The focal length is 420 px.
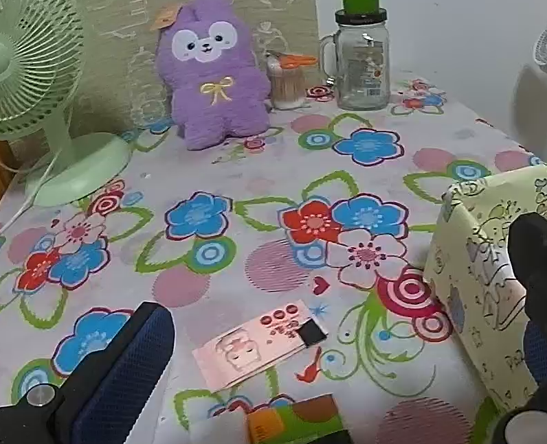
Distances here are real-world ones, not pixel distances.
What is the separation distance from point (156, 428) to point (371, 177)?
0.32 meters

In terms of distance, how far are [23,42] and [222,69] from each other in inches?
10.28

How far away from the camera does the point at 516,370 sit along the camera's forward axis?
7.14 inches

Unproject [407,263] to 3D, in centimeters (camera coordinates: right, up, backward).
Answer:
(10.9, -3.5, -33.6)

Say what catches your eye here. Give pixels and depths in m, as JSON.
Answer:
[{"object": "table", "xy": [274, 173], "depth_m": 0.478}]

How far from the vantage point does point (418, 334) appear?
28.0 cm

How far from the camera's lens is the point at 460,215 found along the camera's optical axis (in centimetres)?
22.5

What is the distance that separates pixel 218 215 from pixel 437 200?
0.22 metres

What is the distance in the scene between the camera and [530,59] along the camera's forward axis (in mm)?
735

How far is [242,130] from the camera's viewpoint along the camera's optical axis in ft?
1.82

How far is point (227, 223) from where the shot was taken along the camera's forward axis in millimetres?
421

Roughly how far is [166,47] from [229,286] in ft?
1.19

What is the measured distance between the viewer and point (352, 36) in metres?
0.52

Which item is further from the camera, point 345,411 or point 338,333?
point 338,333

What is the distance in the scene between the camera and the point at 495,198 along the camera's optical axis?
0.25 metres

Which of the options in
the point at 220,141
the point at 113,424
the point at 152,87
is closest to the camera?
the point at 113,424

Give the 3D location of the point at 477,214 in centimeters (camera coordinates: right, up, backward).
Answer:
(13.3, 0.3, -25.4)

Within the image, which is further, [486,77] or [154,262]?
[486,77]
